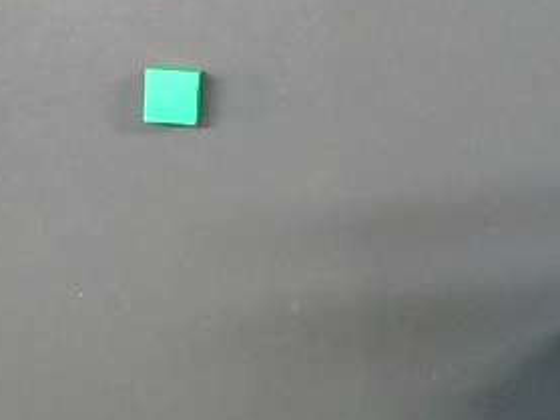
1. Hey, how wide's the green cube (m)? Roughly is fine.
0.04
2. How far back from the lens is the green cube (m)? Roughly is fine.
0.52
